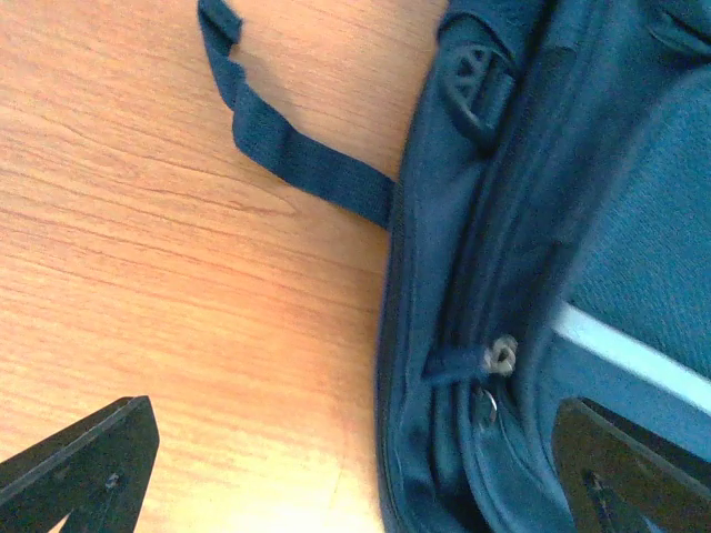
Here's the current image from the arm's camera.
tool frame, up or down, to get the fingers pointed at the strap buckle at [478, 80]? up
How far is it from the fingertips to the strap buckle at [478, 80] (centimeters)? 13.6
